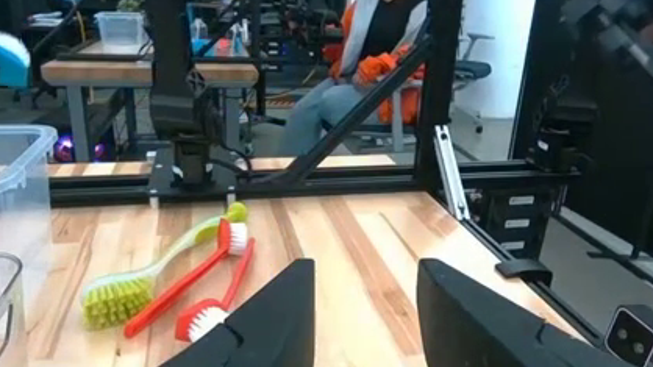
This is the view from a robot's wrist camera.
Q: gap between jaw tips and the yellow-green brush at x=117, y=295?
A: About 41.3 cm.
